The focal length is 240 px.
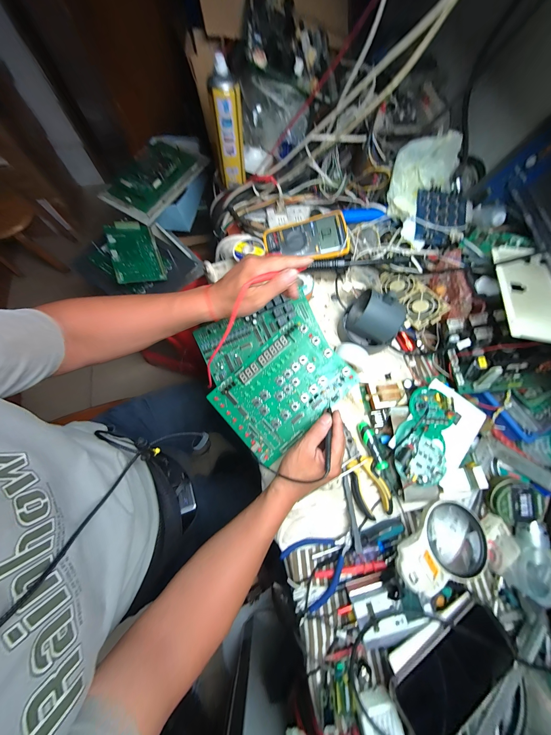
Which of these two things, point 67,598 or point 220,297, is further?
point 220,297

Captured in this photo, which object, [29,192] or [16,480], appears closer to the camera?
[16,480]

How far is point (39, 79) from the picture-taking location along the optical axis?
109.9 cm

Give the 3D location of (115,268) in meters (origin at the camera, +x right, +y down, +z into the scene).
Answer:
(-0.411, -0.255, 0.616)

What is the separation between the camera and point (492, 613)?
34.5 cm

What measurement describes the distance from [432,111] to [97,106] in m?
1.637

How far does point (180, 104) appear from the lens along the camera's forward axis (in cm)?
120.4

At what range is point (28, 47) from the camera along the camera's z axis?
1.025 meters

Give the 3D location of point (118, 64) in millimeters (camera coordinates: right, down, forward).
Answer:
(-698, -1348, 1069)

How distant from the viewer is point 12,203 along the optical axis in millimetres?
1067

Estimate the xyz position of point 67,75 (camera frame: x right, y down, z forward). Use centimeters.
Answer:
(-96.9, -135.9, 111.8)

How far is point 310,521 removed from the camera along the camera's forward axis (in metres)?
0.373

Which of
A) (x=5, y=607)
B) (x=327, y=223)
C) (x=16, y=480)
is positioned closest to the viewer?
(x=5, y=607)

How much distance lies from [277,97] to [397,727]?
1.123 m

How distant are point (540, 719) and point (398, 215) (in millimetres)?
774

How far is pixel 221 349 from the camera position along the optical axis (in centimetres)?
45.1

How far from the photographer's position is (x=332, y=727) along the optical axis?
0.313 m

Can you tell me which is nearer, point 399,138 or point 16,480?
point 16,480

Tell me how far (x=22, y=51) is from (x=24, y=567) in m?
1.928

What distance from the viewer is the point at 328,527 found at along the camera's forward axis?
1.234 feet

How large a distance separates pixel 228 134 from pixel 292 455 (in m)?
0.676

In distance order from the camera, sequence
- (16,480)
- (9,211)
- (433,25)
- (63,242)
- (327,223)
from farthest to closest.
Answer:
(63,242) → (9,211) → (327,223) → (433,25) → (16,480)

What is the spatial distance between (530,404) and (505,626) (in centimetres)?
31.9
